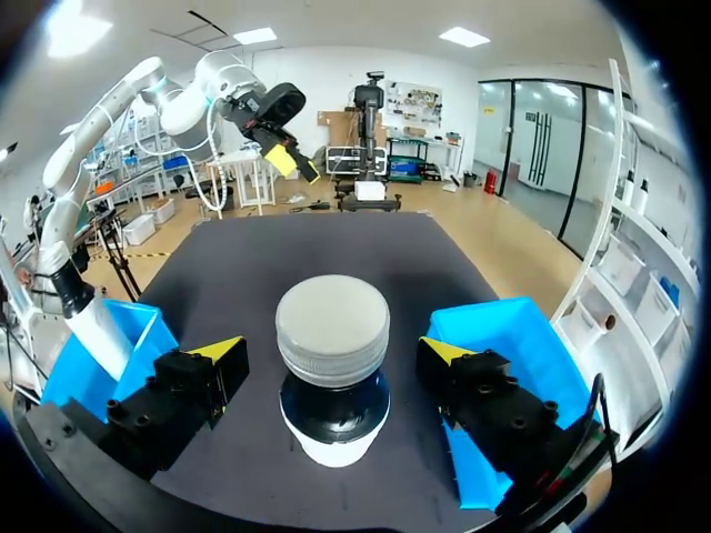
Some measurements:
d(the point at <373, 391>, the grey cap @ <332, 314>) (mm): 41
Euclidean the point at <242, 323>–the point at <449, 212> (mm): 2857
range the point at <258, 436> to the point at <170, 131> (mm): 515
